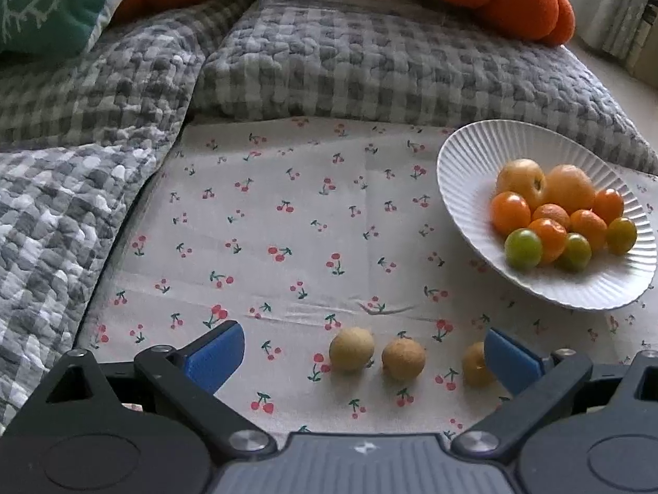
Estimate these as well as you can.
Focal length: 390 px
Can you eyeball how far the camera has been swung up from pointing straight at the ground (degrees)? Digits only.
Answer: 36
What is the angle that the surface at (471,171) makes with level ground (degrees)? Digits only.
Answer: 26
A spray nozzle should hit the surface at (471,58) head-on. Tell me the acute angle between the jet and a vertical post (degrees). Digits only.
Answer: 8
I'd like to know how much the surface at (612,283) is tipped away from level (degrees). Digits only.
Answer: 31
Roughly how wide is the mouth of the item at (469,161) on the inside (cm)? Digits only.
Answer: 20.1
